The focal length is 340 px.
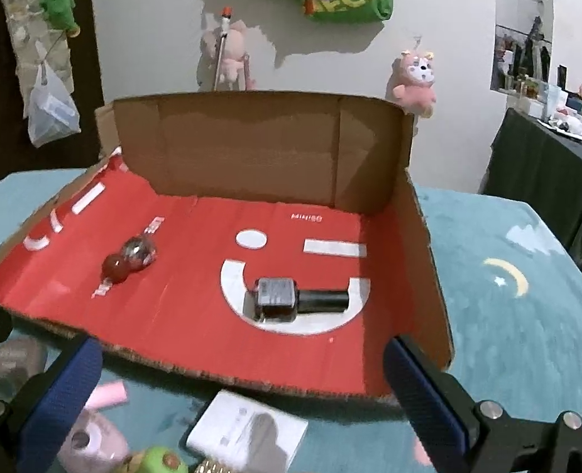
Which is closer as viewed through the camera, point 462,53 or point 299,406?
point 299,406

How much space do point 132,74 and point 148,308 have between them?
57.79 inches

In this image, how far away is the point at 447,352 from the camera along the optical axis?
16.3 centimetres

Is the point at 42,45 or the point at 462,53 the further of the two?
the point at 462,53

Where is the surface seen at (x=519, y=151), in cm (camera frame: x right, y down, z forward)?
(88.6, -31.6, 106.5)

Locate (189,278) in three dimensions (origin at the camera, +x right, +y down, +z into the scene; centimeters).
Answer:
(-9.2, 3.9, 30.0)

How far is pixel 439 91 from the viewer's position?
3.914 feet

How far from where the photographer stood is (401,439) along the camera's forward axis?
18.6 centimetres

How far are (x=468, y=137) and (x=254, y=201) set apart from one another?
48.59 inches

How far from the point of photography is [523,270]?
0.33 metres

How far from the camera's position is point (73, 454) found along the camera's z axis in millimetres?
136

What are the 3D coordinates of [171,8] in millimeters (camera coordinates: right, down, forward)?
(-462, -969, 1136)

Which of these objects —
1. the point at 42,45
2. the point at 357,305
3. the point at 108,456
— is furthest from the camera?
the point at 42,45

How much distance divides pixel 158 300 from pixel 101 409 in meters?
0.11

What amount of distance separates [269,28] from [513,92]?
3.419 ft

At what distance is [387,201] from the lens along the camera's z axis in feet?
1.29

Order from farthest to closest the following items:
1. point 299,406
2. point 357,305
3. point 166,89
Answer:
1. point 166,89
2. point 357,305
3. point 299,406

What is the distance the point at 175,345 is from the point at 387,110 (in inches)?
11.93

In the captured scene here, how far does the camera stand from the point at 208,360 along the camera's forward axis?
23.1 cm

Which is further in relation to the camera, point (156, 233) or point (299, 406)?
point (156, 233)

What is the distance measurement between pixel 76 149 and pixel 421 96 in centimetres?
146.2

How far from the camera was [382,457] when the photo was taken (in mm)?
176

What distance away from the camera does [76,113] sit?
1036 mm
